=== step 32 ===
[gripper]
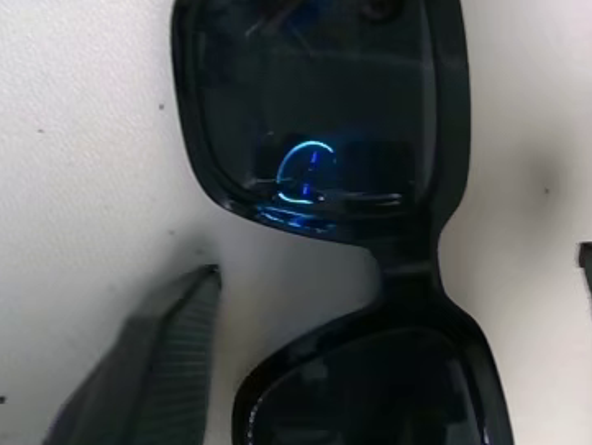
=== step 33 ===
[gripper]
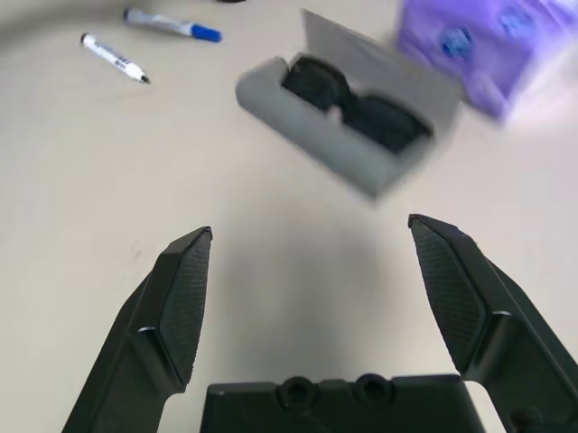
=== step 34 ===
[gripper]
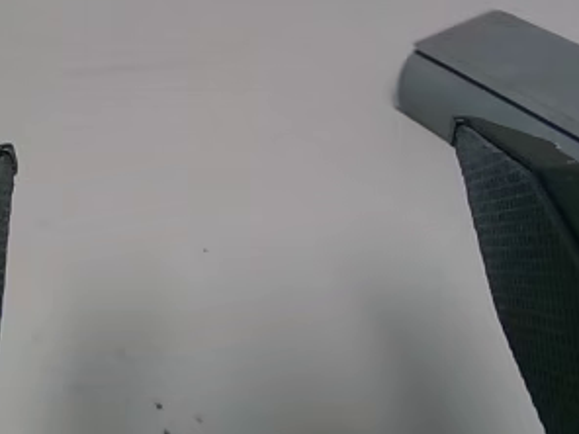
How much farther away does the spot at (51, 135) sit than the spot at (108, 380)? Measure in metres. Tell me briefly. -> Just about 0.082 m.
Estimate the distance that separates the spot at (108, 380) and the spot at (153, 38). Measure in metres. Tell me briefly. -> Approximately 0.189 m.
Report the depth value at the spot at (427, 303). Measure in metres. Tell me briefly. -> Approximately 0.230 m.
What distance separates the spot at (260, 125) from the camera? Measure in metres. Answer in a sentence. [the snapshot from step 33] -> The camera is 0.299 m from the spot at (260, 125).
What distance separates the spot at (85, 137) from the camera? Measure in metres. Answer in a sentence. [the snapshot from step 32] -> The spot at (85, 137) sits about 0.138 m away.
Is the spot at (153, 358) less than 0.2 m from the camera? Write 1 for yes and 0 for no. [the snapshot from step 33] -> 1
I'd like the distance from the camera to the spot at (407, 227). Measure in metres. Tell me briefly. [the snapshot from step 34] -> 0.254 m from the camera.
